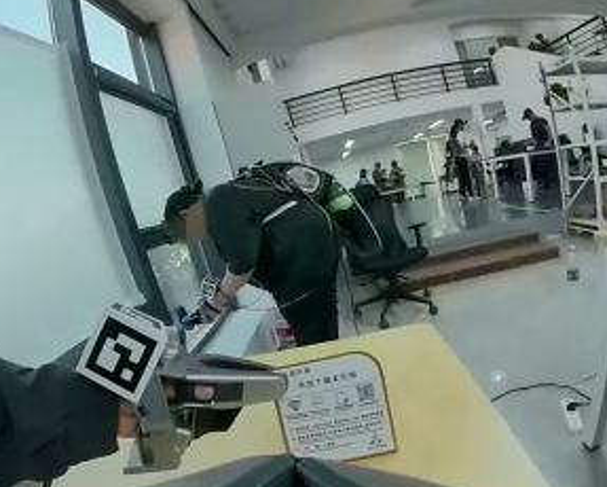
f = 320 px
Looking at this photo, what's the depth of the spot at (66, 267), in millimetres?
991

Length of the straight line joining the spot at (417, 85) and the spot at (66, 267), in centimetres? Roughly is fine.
505

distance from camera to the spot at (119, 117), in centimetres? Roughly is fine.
151

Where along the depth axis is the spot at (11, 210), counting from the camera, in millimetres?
816

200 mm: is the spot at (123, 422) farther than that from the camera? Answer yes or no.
yes

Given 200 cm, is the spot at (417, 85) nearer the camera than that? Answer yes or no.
no

